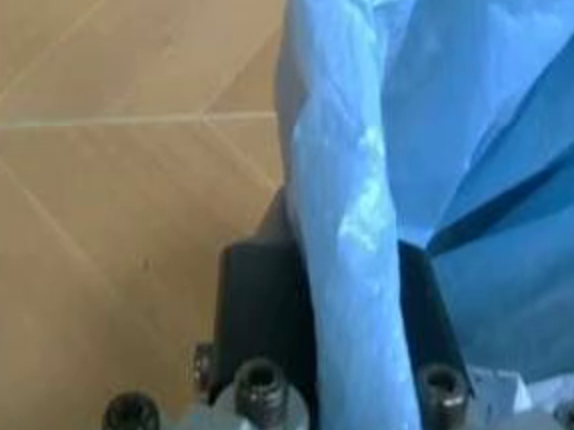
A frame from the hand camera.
1. What is the distance between the camera and the point at column 175, row 249?
It's 51.9 centimetres away.
2. Need to know if the point at column 269, row 279 is further from the camera than the point at column 431, row 179. Reply YES or NO.
NO
3. How far does the point at column 431, row 179 sit from the point at column 175, row 249?
Somewhere around 35.9 centimetres.
4. Assess if the point at column 569, row 133 is at a larger distance from the camera than the point at column 177, row 97. Reply YES or NO.
NO
5. distance from camera to the point at column 443, row 369?
Roughly 9.0 centimetres.
